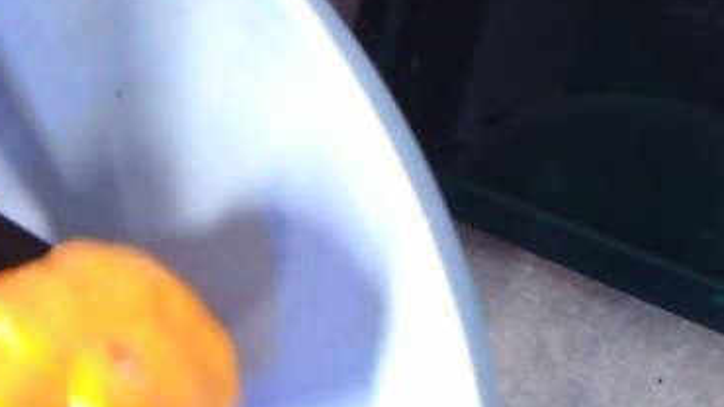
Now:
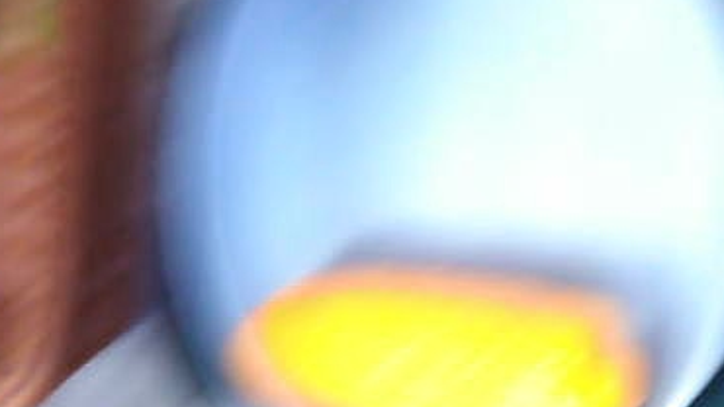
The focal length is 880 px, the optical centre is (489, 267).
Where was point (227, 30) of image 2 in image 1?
out of view
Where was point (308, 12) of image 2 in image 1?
out of view
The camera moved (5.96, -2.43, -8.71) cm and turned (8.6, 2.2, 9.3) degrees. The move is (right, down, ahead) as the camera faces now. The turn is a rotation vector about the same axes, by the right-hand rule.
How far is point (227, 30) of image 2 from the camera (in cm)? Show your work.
Match in image 1: out of view, so can't triangulate
Depth by eye: about 30.5 cm
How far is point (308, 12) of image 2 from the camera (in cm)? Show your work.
Match in image 1: out of view, so can't triangulate
Depth by eye: about 31.0 cm
